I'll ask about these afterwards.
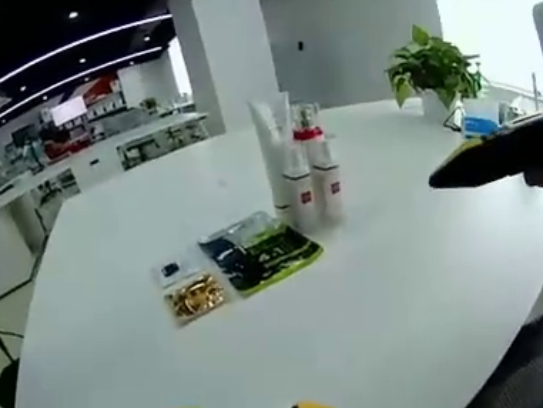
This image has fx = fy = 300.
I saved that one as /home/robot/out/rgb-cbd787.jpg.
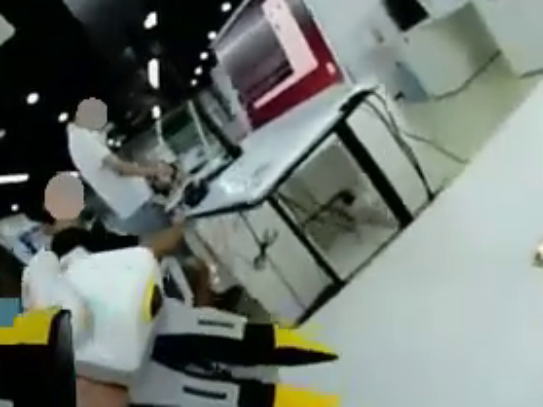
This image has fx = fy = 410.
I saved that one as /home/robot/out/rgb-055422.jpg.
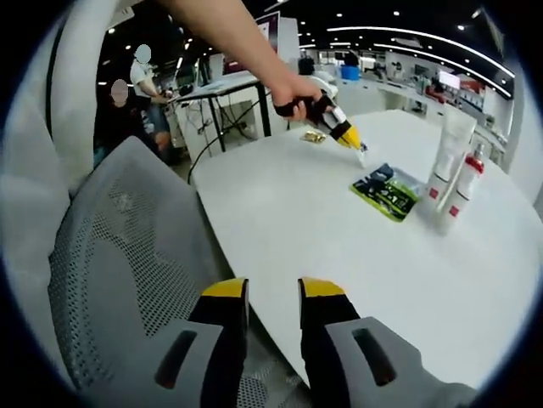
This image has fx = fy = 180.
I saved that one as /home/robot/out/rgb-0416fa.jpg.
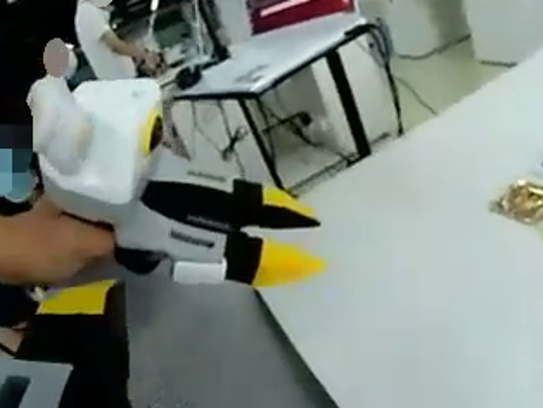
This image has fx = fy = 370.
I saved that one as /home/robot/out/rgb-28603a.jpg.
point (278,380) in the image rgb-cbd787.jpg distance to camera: 20.2 cm
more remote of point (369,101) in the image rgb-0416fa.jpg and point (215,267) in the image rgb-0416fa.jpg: point (369,101) in the image rgb-0416fa.jpg
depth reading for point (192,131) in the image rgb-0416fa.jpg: 156.9 cm
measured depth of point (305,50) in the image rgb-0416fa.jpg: 351.4 cm
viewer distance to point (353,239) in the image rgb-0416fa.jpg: 22.9 cm
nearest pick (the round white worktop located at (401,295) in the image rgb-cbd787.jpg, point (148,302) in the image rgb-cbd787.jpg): the round white worktop located at (401,295) in the image rgb-cbd787.jpg
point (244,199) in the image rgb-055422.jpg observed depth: 52.7 cm
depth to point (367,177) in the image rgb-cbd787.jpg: 55.0 cm
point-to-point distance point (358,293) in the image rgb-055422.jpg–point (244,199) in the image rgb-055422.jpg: 18.5 cm
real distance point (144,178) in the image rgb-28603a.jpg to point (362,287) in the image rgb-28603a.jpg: 22.5 cm
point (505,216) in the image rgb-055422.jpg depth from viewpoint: 40.8 cm
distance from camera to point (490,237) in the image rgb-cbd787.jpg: 32.8 cm
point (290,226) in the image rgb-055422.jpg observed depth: 168.8 cm
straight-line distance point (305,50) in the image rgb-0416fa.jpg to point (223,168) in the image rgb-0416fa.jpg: 513.2 cm
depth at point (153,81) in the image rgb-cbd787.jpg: 490.2 cm
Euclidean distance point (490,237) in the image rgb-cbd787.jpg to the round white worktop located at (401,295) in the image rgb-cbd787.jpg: 18.9 cm
